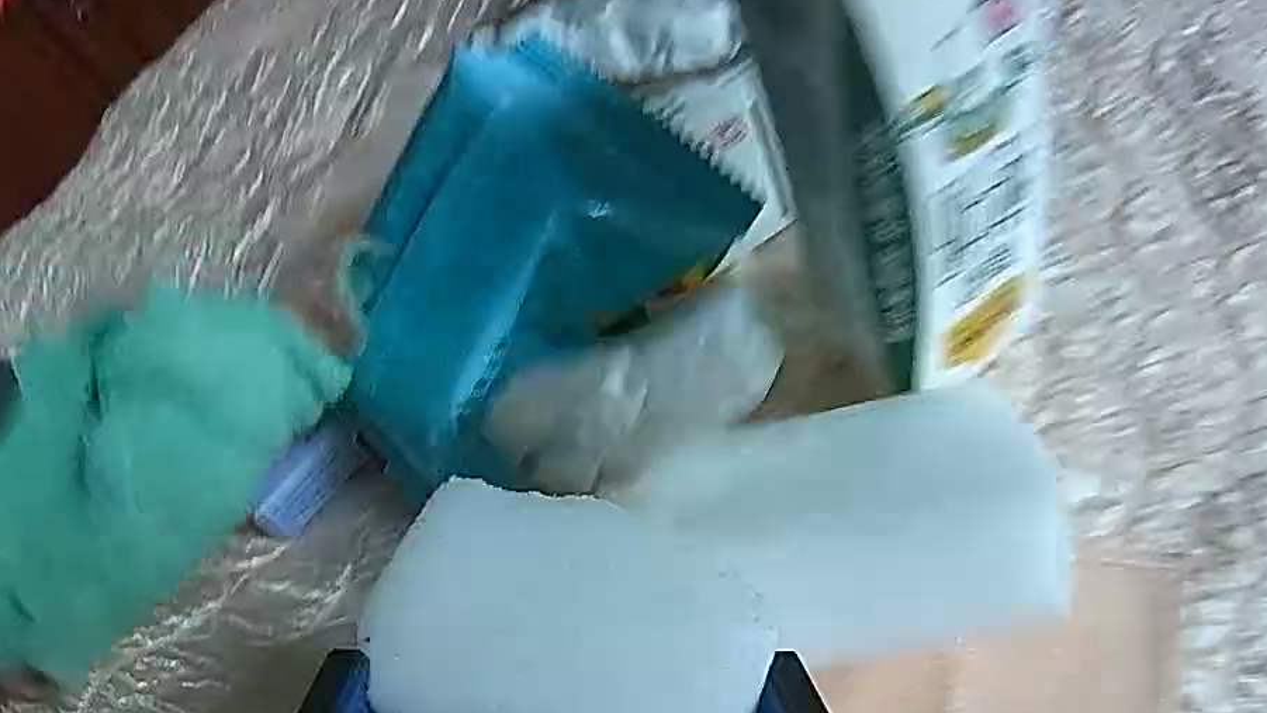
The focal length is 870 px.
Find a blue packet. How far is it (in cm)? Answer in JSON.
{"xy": [542, 207], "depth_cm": 18.2}
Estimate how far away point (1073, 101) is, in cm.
21.4
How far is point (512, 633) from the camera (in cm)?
10.3
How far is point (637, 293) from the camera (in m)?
0.190
